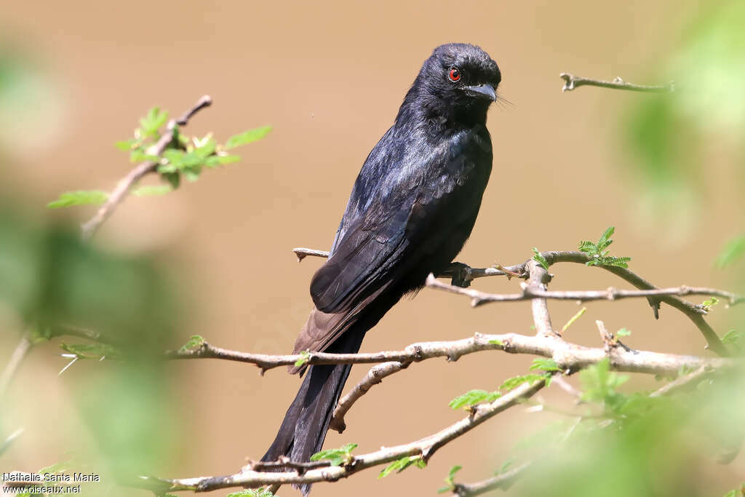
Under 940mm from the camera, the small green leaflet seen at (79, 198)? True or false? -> True.
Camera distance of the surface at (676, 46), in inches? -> Around 19.2in.
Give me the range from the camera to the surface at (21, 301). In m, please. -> The surface at (21, 301) sits about 0.455m away.
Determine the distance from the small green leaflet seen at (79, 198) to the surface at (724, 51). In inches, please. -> Estimated: 12.0in.
